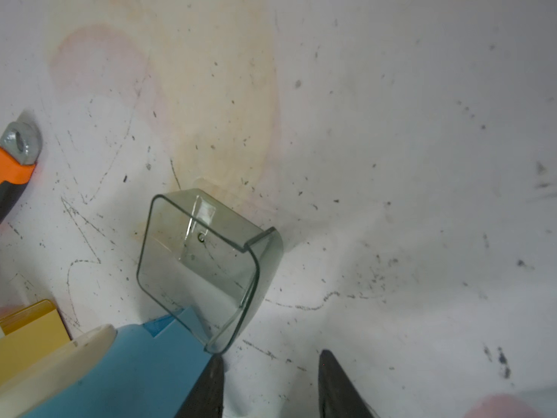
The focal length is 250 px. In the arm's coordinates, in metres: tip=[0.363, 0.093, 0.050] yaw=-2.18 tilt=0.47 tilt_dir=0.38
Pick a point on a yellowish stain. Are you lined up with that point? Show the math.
Yellowish stain: pixel (204, 43)
Where the gripper would land: (297, 315)
Offset right in the image: about -0.044 m
Offset up in the image: about 0.118 m
Image right, in the arm's axes = (cos(yaw), sin(yaw)) = (cos(-2.18), sin(-2.18)) = (-0.572, -0.820)
Image up, in the arm's axes = (-sin(yaw), cos(yaw)) = (0.820, -0.572)
Move = offset right * image right + offset up * image up = -0.044 * (-0.572, -0.820) + 0.118 * (0.820, -0.572) = (0.122, -0.031) m
New position = tip + move = (0.363, 0.093) + (0.122, -0.031) = (0.485, 0.062) m
Length of the move = sqrt(0.122^2 + (-0.031)^2) = 0.126 m
Lined up (within 0.02 m)? 0.126 >= 0.02, so no
